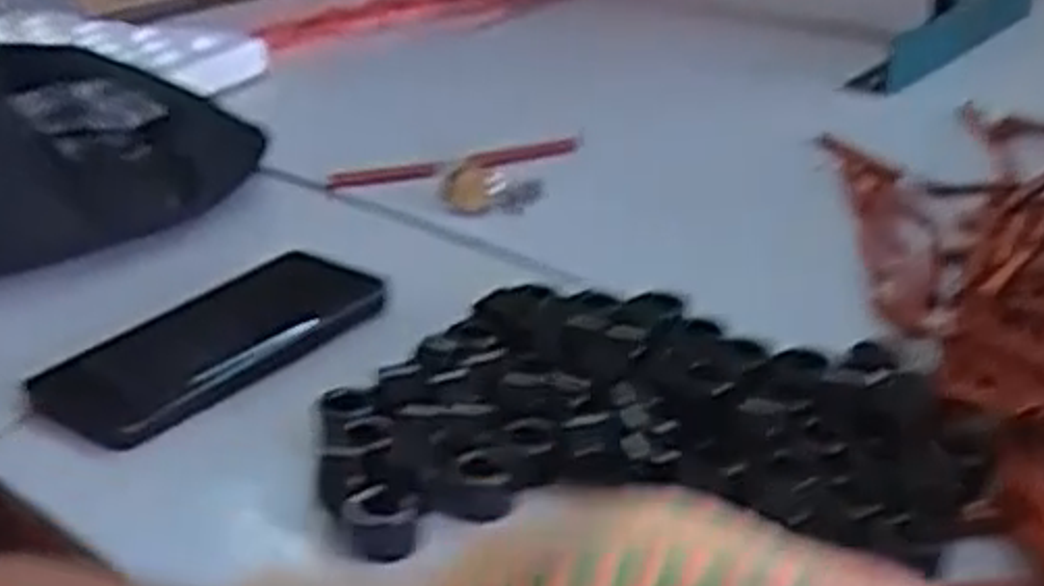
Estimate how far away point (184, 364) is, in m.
0.590
